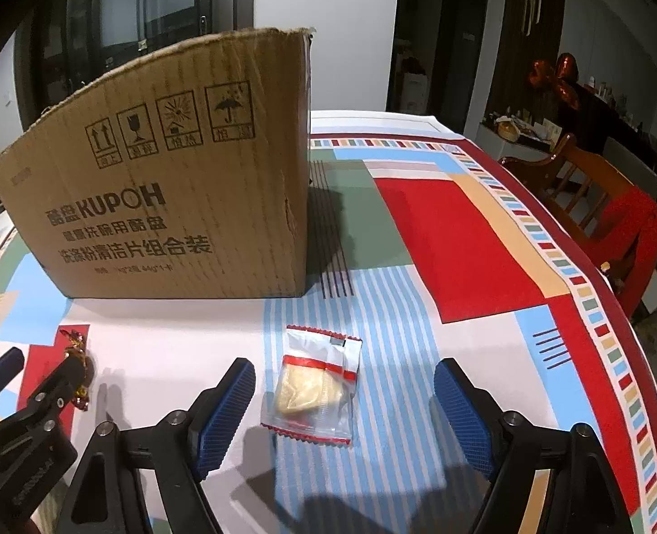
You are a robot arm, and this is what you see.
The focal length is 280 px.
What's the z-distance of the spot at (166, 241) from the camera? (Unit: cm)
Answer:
13.3 centimeters
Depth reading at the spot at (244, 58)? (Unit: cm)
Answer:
7.2 centimeters
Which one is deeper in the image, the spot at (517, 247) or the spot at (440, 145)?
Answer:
the spot at (440, 145)
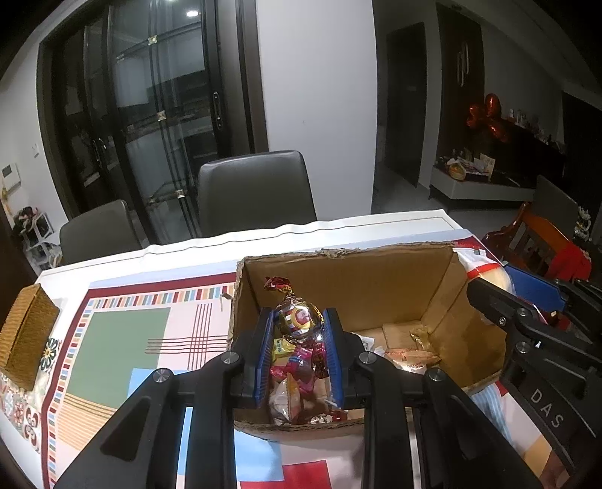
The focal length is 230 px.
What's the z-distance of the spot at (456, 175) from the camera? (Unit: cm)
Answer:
170.2 centimeters
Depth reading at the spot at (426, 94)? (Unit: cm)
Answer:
178.7 centimeters
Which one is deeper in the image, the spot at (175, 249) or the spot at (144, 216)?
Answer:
the spot at (144, 216)
